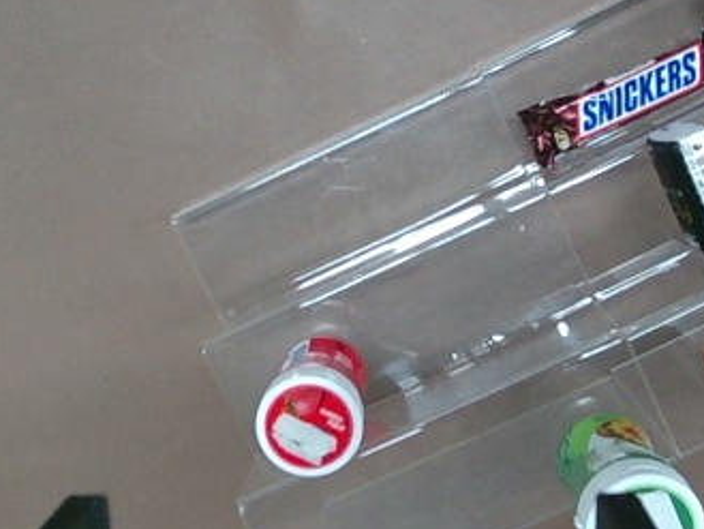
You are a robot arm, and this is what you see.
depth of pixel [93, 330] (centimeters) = 59.8
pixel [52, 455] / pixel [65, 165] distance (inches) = 7.9
